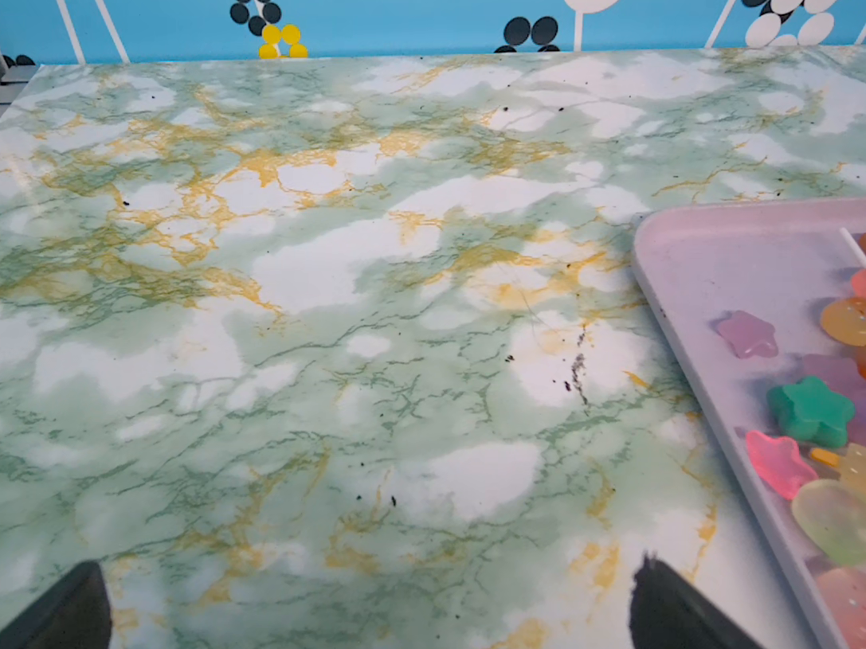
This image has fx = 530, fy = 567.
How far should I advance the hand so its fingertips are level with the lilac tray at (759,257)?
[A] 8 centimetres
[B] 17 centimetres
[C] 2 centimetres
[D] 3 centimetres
[B] 17 centimetres
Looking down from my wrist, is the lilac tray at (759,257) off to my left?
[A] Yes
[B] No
[B] No
